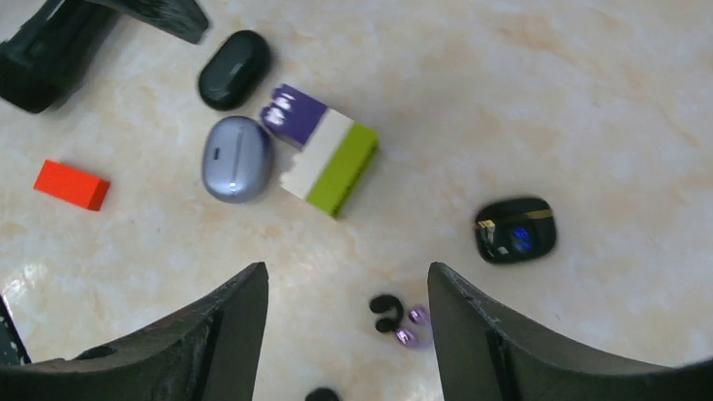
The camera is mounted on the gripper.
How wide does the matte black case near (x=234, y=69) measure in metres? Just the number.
0.037
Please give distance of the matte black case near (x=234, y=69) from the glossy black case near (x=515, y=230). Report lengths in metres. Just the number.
0.230
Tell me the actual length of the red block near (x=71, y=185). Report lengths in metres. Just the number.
0.054
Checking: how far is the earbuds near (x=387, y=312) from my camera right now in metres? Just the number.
0.295
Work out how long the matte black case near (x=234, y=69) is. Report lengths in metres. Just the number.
0.065
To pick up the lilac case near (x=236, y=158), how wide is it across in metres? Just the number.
0.048
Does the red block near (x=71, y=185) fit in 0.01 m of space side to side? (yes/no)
No.
